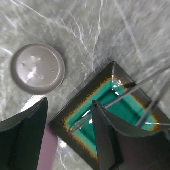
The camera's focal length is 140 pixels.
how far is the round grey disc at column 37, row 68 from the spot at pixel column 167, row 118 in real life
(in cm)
32 centimeters.

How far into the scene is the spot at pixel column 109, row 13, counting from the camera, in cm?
31 centimeters.

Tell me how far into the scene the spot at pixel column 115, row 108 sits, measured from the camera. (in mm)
327 millimeters.

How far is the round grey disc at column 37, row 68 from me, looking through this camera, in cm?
31 centimeters.

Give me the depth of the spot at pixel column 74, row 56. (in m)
0.32 meters.

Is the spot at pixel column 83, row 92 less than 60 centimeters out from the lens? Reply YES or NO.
YES.

